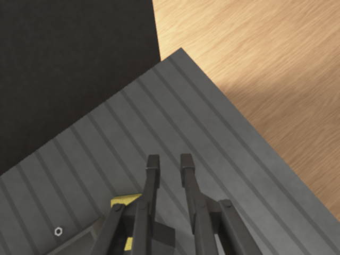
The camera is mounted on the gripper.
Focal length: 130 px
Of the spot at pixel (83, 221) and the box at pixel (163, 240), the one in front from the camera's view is the box at pixel (163, 240).
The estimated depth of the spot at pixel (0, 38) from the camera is 24.4 cm.
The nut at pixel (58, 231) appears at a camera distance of 30.1 cm.
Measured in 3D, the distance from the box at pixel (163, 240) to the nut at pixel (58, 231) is 25.2 cm.
